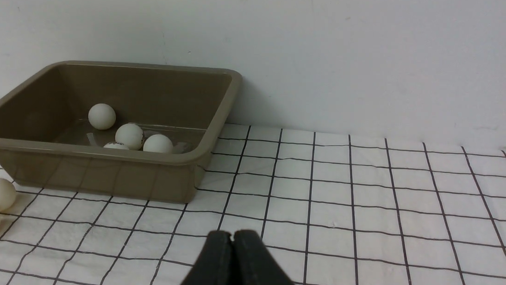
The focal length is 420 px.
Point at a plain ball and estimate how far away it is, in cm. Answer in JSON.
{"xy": [101, 113], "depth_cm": 63.7}
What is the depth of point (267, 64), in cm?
58.3
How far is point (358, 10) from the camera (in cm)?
51.1
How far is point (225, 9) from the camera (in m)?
0.553
